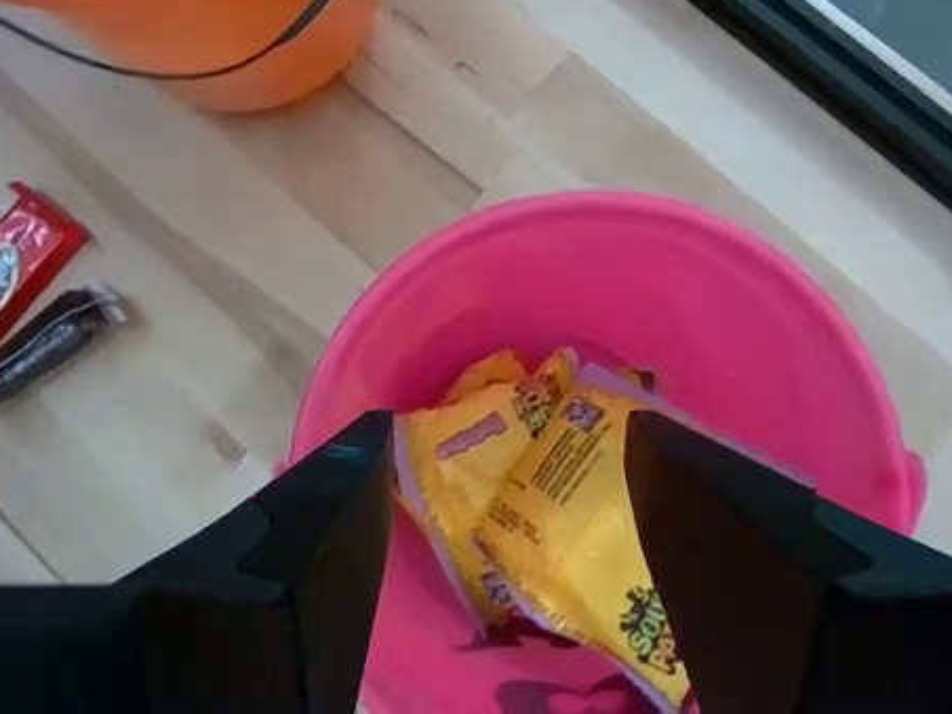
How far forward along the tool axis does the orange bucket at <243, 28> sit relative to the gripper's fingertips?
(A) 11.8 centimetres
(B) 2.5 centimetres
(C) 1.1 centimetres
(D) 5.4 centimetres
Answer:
A
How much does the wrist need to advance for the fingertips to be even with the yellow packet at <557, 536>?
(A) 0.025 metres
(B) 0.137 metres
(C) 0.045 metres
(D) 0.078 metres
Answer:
D
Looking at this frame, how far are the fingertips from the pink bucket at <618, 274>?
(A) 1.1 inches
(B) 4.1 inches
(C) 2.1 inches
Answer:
B
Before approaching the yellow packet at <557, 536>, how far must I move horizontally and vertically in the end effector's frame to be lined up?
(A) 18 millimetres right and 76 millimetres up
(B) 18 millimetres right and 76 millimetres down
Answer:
B
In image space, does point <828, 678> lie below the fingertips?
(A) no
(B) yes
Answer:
B
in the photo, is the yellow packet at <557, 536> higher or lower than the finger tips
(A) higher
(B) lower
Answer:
B
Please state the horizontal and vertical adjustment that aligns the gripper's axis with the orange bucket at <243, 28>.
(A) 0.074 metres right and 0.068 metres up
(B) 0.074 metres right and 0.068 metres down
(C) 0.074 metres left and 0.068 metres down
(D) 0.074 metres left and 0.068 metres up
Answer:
D
